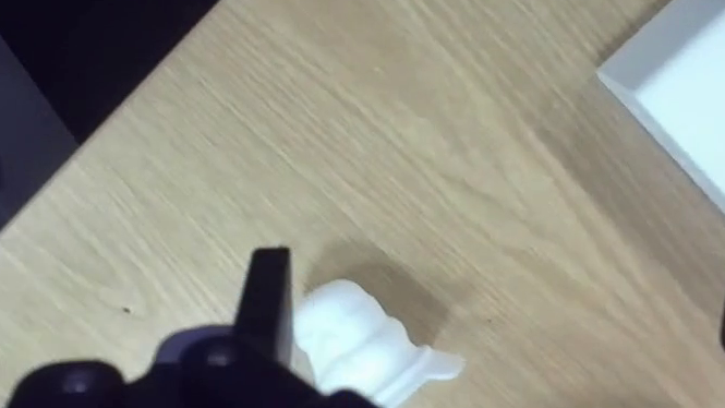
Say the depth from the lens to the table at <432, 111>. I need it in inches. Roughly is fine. 18 in
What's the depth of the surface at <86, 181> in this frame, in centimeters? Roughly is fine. 47 cm
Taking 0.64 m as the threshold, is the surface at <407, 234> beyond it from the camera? No
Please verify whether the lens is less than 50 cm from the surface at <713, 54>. Yes
